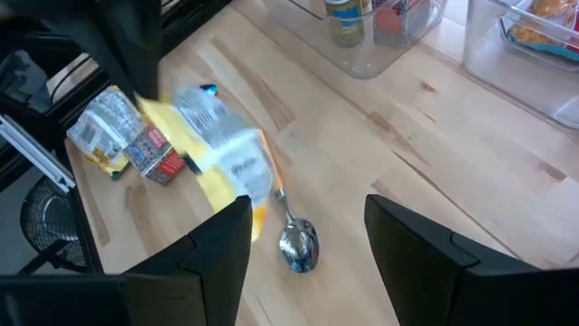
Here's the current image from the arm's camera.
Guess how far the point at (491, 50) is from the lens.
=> 28.8 cm
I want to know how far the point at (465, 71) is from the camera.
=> 33.8 cm
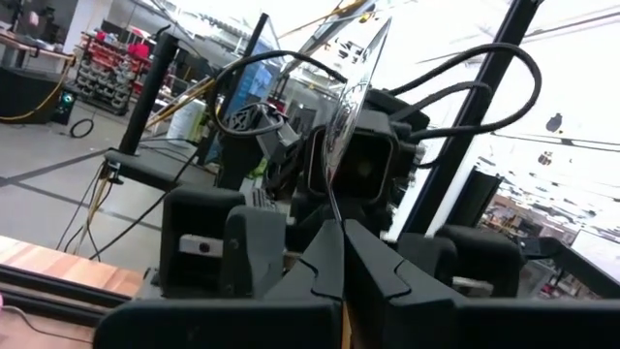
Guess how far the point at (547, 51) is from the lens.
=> 312.7 cm
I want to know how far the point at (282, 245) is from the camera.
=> 14.5 cm
